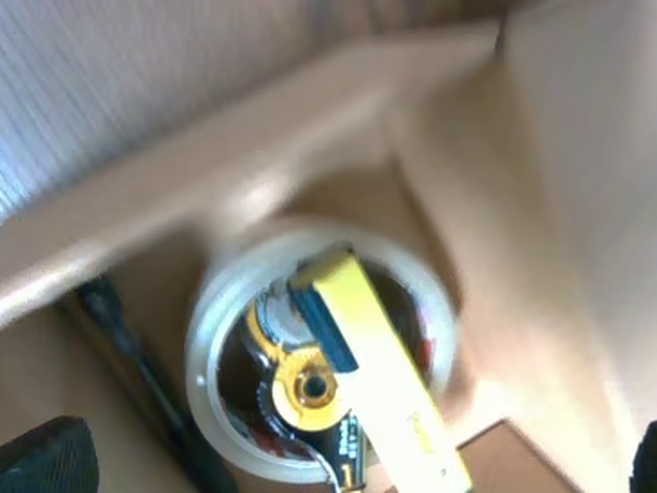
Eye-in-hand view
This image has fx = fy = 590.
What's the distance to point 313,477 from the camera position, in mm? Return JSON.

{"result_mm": 209}

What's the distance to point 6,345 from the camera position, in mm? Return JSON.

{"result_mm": 154}

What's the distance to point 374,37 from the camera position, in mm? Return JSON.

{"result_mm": 209}

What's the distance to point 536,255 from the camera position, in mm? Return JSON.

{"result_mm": 155}

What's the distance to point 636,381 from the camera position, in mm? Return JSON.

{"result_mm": 155}

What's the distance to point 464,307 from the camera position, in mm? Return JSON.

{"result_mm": 241}

